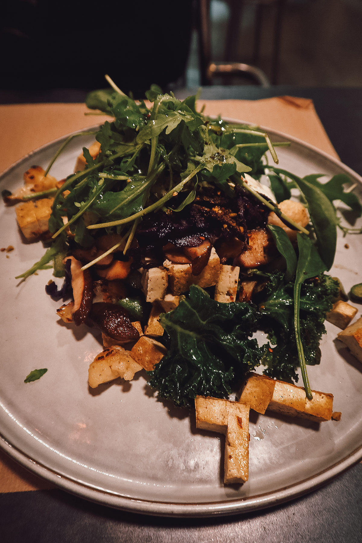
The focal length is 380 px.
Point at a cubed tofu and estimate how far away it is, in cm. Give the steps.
Position in the image: (285, 399)
Edge pixels: (242, 388), (331, 410)
Size in the image = sqrt((331 - 242)^2 + (410 - 388)^2) = 92 px
Actual size ≈ 5.1 cm
Depth = focal length * actual size / size in the image = 380 * 5.1 / 92 = 21.1 cm
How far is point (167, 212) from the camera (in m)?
0.251
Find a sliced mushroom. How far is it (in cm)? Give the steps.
Position in the image: (80, 291)
Edge pixels: (78, 260), (82, 322)
Size in the image = sqrt((82 - 78)^2 + (322 - 260)^2) = 62 px
Actual size ≈ 4.1 cm
Depth = focal length * actual size / size in the image = 380 * 4.1 / 62 = 25.1 cm
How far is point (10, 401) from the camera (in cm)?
21.6
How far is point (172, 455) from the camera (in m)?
0.204
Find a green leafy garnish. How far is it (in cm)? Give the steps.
Position in the image: (205, 348)
Edge pixels: (169, 398), (238, 303)
Size in the image = sqrt((238 - 169)^2 + (398 - 303)^2) = 117 px
Actual size ≈ 7.0 cm
Depth = focal length * actual size / size in the image = 380 * 7.0 / 117 = 22.7 cm
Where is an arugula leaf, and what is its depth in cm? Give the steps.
Position in the image: (46, 257)
Edge pixels: (16, 278), (65, 240)
Size in the image = sqrt((65 - 16)^2 + (278 - 240)^2) = 62 px
Actual size ≈ 4.6 cm
Depth = focal length * actual size / size in the image = 380 * 4.6 / 62 = 28.2 cm
